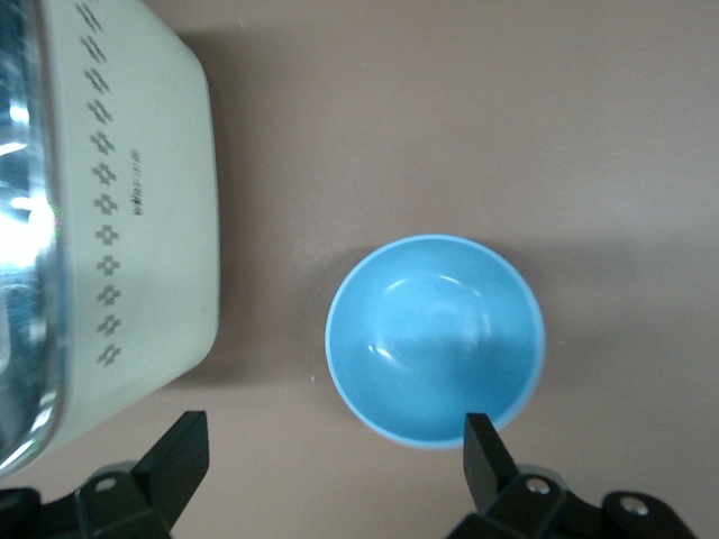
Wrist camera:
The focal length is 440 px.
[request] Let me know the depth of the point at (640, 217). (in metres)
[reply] About 0.306 metres.
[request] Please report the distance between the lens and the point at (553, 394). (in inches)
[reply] About 12.4 inches.
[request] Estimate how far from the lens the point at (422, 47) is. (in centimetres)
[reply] About 31.0 centimetres.
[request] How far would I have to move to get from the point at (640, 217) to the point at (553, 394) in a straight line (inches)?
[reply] About 5.6 inches.
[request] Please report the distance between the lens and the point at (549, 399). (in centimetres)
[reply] About 31.6 centimetres.
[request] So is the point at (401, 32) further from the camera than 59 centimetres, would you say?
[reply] No.
